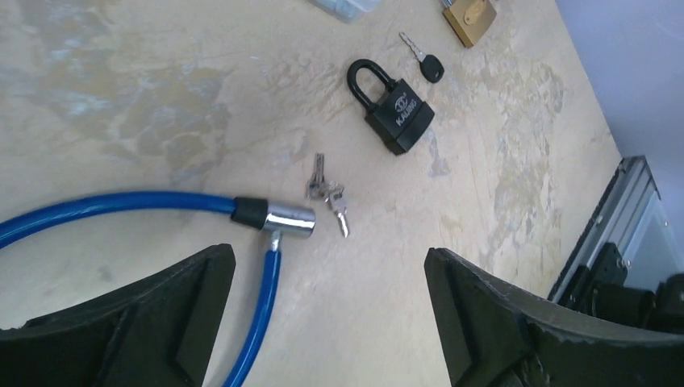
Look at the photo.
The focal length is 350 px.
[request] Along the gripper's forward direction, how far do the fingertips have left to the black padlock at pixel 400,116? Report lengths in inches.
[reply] 7.1 in
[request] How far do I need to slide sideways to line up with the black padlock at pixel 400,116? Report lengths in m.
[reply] Right by 0.055 m
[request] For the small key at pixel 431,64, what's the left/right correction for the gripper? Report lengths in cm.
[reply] Right by 9.6 cm
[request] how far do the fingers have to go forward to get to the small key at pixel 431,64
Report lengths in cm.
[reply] 26.3 cm
